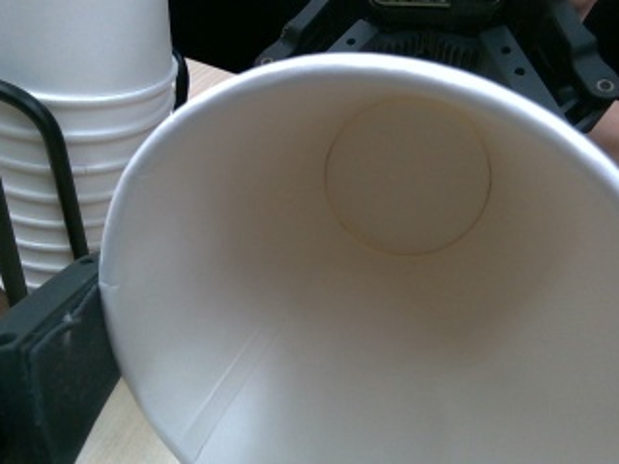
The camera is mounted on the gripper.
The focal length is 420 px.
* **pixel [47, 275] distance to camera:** 7 inches.
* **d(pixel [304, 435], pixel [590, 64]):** 6 inches.
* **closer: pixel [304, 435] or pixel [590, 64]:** Pixel [304, 435].
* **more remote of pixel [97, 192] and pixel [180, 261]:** Pixel [97, 192].
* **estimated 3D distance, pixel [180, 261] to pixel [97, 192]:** 5 inches.
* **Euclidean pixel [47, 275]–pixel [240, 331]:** 6 inches.
